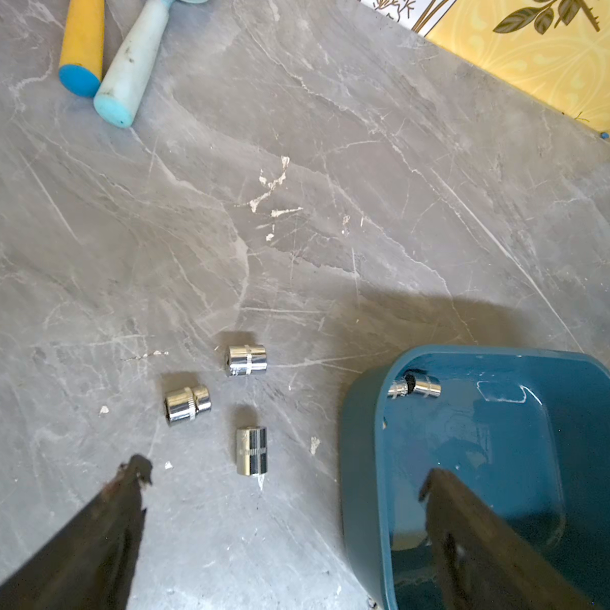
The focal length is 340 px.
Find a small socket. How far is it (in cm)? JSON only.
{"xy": [188, 401], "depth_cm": 20.1}
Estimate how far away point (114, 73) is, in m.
0.228
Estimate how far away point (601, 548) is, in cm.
26.9
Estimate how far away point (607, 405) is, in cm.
27.9
